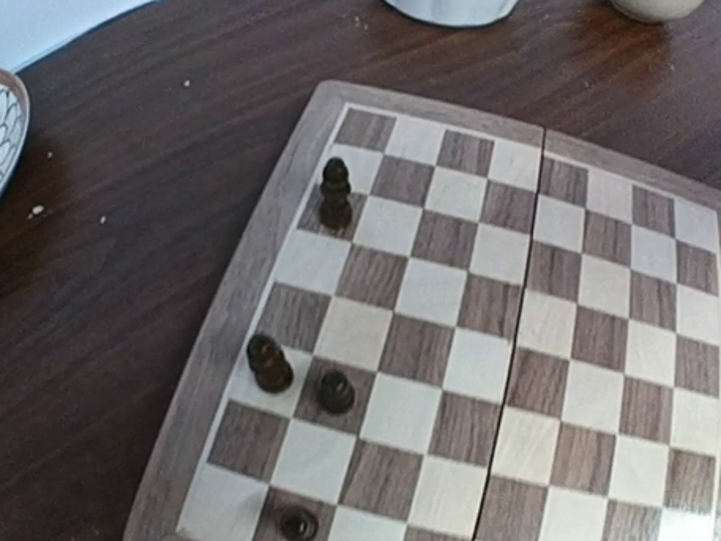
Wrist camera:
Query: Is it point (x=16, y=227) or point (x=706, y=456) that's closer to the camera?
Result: Point (x=706, y=456)
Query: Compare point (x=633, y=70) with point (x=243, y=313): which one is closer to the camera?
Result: Point (x=243, y=313)
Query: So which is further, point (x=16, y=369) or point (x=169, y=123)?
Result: Point (x=169, y=123)
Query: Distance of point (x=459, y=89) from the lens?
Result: ~35.6 centimeters
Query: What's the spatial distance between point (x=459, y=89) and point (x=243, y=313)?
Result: ~22.2 centimeters
